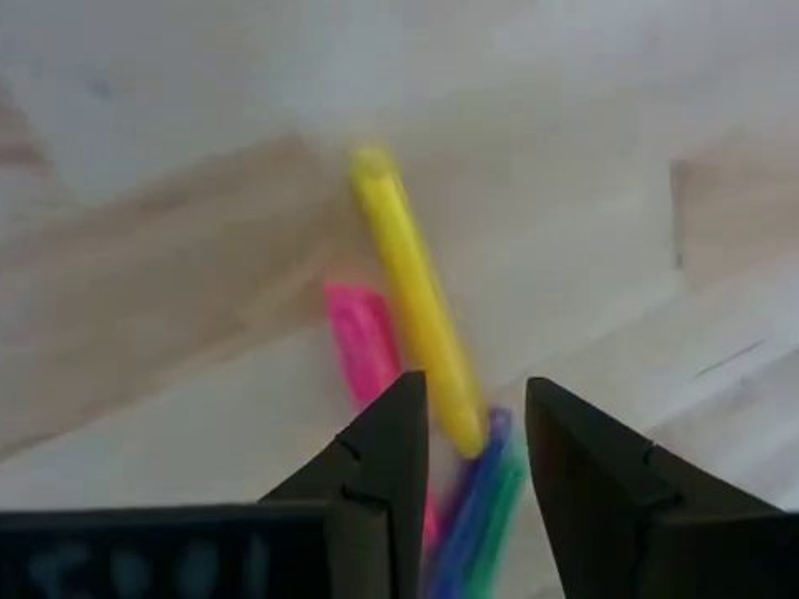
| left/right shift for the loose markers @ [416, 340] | Left by 1.5 cm |
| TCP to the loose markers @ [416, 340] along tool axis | 3.4 cm |
